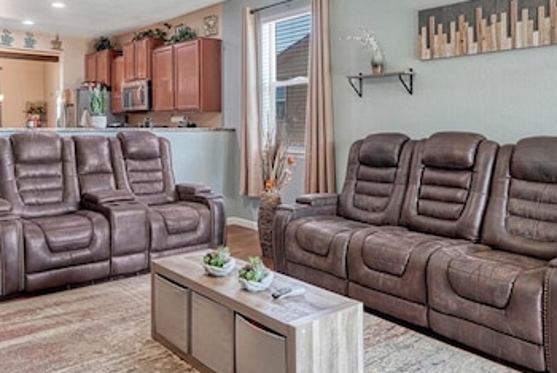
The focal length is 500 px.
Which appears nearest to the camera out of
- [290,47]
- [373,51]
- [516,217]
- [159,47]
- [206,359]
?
[206,359]

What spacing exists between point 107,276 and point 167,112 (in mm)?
3729

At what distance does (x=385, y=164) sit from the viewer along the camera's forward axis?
12.6ft

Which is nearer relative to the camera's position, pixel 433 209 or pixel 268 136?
pixel 433 209

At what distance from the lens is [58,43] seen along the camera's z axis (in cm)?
795

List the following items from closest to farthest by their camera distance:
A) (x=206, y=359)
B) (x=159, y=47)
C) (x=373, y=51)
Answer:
1. (x=206, y=359)
2. (x=373, y=51)
3. (x=159, y=47)

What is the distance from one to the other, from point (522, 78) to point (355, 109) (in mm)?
1461

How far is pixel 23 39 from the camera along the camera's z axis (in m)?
7.55

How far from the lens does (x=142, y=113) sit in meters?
7.79

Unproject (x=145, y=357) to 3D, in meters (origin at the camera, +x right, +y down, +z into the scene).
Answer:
(-0.68, 0.85, 2.64)

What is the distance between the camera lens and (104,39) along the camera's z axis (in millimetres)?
8041

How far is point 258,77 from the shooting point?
5.45m

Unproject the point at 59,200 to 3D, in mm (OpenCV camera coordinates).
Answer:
(-1829, 104, 4169)

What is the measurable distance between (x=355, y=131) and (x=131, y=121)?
4.68 metres

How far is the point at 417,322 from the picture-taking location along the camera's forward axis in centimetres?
297

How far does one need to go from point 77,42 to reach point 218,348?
7388mm

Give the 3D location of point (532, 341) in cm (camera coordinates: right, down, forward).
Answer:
(118, 71, 250)

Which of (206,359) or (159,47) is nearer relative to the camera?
(206,359)

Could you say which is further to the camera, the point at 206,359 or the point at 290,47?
the point at 290,47

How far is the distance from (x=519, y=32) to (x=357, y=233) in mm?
1766

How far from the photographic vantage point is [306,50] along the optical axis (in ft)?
16.5

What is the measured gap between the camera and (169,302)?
2.67 m

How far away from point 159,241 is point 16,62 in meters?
8.21
